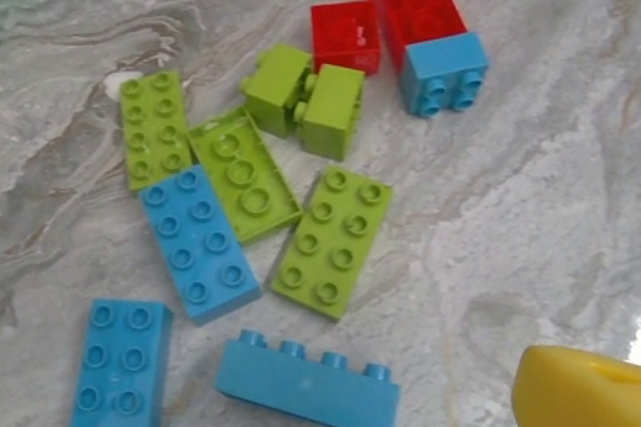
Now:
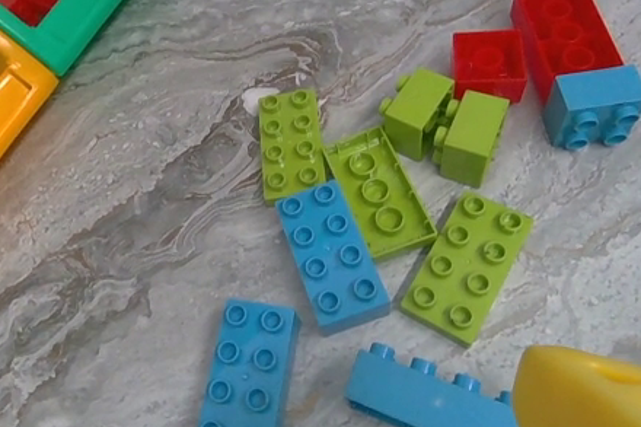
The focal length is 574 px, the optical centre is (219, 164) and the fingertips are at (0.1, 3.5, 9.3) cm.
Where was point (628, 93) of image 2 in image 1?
[470, 60]
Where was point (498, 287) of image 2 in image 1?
[363, 259]
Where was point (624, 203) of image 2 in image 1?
[474, 165]
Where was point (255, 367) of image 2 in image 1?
[124, 368]
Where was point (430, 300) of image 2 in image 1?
[298, 280]
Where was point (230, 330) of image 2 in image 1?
[97, 332]
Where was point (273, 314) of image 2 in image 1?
[140, 310]
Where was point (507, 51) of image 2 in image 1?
[362, 22]
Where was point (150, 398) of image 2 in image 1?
[20, 413]
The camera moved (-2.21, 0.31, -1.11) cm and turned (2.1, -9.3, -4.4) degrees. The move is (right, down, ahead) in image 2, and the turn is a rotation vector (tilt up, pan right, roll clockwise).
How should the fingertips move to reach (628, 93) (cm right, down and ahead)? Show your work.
In image 1: (470, 60)
Lens distortion: small, but the point shifts too little to triangulate reliably
Depth ≈ 24.1 cm
Right of the camera ≈ 17.4 cm
Down from the camera ≈ -3.0 cm
Offset = (right, down, depth) - fingertips = (17.4, -3.0, 24.1) - (0.1, 3.5, 9.3) = (17.3, -6.5, 14.8) cm
Between the fingers? no
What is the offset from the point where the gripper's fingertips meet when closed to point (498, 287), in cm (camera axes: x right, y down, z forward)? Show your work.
In image 1: (363, 259)
Lens distortion: small, but the point shifts too little to triangulate reliably
Depth ≈ 23.7 cm
Right of the camera = (x - centre x) · depth / focal length = (498 - 219) · 23.7 / 574 = 11.5 cm
Down from the camera = (y - centre y) · depth / focal length = (287 - 164) · 23.7 / 574 = 5.1 cm
Offset = (right, down, depth) - fingertips = (11.5, 5.1, 23.7) - (0.1, 3.5, 9.3) = (11.4, 1.6, 14.4) cm
Between the fingers? no
